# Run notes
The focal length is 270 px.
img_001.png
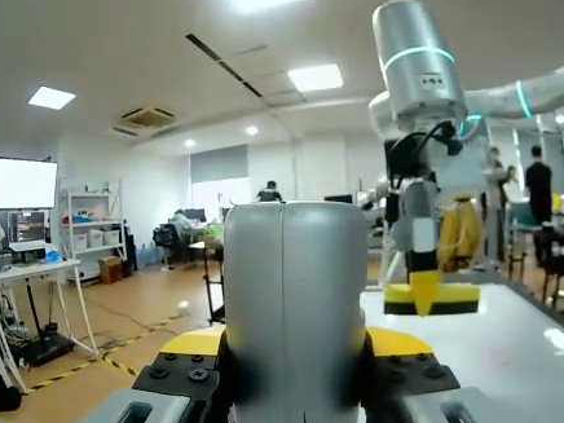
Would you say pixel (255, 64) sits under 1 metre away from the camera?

Nope.

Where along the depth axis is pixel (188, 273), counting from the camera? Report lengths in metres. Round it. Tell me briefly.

Its depth is about 4.4 metres.

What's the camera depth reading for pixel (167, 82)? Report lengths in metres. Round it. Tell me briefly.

Close to 2.9 metres.

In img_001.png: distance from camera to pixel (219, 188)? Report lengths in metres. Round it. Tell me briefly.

Roughly 5.5 metres from the viewpoint.

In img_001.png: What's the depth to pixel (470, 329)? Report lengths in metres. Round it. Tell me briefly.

It's 0.4 metres away.

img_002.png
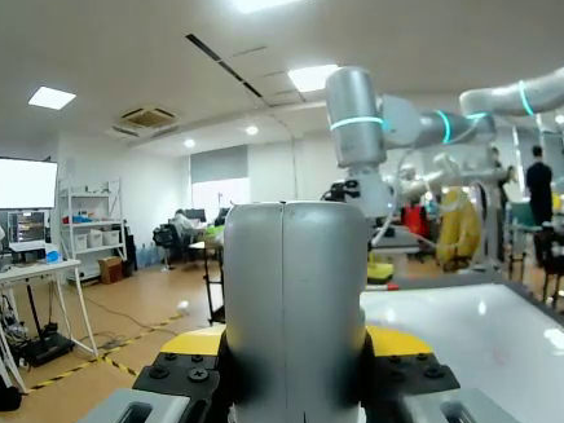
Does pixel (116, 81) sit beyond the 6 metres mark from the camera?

Nope.

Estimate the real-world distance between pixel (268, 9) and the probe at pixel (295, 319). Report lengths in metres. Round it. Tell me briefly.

Just about 2.4 metres.

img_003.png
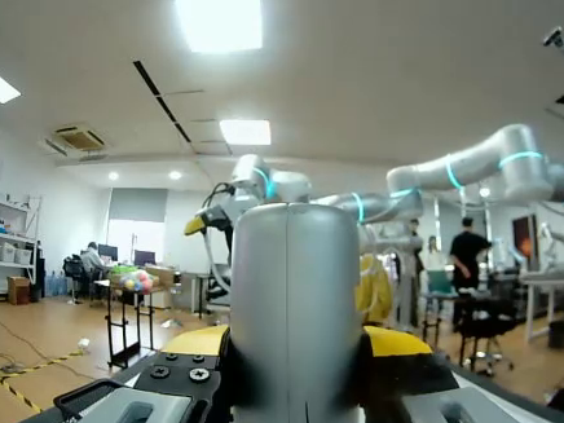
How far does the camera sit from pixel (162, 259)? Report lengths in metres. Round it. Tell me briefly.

Roughly 4.8 metres from the viewpoint.

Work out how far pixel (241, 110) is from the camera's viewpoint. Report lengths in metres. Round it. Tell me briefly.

Looks like 2.9 metres.

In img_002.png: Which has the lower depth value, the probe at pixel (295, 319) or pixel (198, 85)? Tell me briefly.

Going with the probe at pixel (295, 319).

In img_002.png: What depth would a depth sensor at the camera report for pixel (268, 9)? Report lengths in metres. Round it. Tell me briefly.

I'd estimate 1.8 metres.

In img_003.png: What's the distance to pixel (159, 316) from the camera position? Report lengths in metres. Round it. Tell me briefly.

Close to 3.9 metres.

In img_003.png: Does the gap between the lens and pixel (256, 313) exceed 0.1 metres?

Nope.

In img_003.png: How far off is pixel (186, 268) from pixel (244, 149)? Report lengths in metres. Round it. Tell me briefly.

2.4 metres

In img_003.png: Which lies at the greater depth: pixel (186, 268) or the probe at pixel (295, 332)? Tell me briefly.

I think pixel (186, 268).

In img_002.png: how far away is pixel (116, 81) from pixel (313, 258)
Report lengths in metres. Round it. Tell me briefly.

It's about 3.5 metres.

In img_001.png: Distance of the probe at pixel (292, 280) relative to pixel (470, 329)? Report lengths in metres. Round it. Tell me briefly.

I get 0.5 metres.

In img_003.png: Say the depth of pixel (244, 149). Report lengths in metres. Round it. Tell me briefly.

Roughly 3.9 metres from the viewpoint.

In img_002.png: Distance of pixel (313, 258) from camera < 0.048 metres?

Nope.

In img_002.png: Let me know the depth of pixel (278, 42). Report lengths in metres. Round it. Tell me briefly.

2.3 metres or so.

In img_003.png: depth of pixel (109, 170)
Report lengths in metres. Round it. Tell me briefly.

About 4.3 metres.

